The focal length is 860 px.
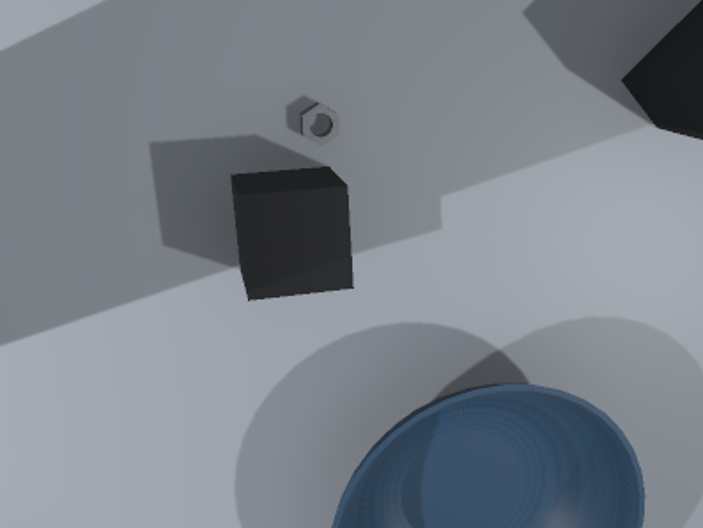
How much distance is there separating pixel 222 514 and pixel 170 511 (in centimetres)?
2.5

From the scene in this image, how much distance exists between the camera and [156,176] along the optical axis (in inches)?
14.98

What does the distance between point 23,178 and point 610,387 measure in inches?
12.20

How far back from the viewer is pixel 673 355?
0.461 meters

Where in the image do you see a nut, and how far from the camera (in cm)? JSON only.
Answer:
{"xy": [328, 132], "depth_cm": 38.4}

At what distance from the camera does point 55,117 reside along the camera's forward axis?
36.6 centimetres

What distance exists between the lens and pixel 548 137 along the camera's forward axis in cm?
41.0

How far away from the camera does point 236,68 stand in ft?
1.227

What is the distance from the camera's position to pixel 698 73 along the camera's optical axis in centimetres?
35.8

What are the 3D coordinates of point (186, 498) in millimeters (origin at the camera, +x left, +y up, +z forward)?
(81, -116, 428)

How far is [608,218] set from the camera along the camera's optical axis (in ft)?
1.409

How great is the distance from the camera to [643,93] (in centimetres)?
39.7

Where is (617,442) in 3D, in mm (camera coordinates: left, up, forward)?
(-131, -88, 412)

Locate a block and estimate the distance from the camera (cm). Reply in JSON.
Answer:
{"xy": [293, 232], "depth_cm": 35.3}
